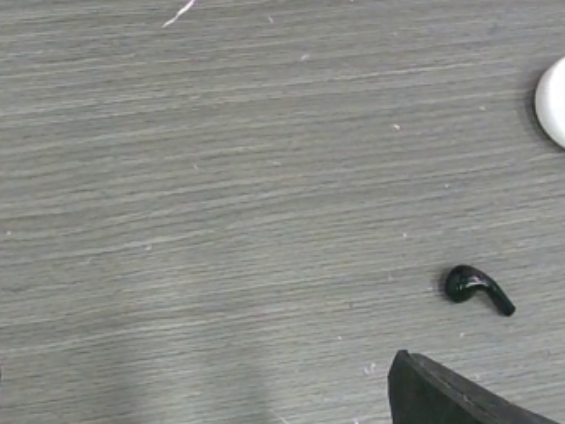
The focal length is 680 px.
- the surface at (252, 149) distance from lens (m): 0.31
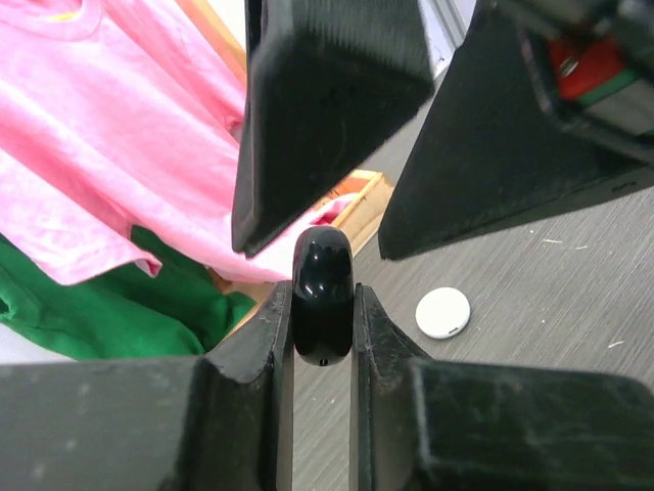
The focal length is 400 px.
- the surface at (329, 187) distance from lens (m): 0.07
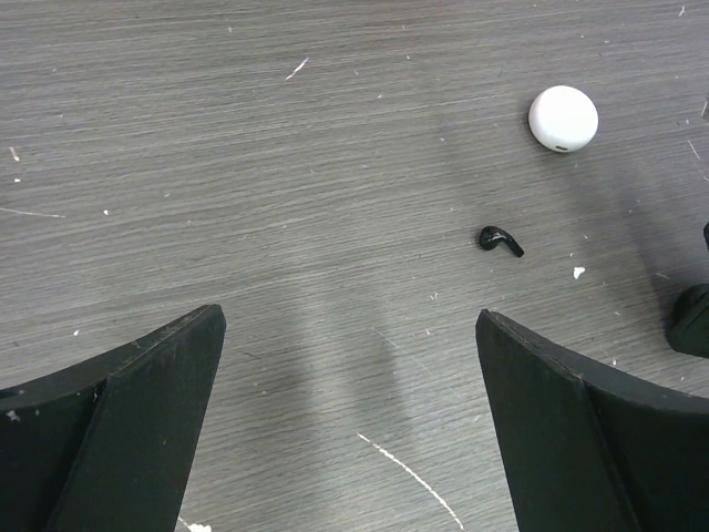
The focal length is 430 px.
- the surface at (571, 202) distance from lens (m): 0.31
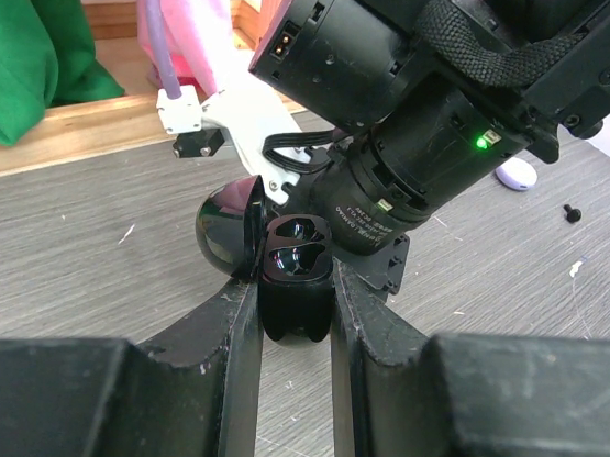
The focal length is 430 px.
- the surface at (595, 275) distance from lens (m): 0.46
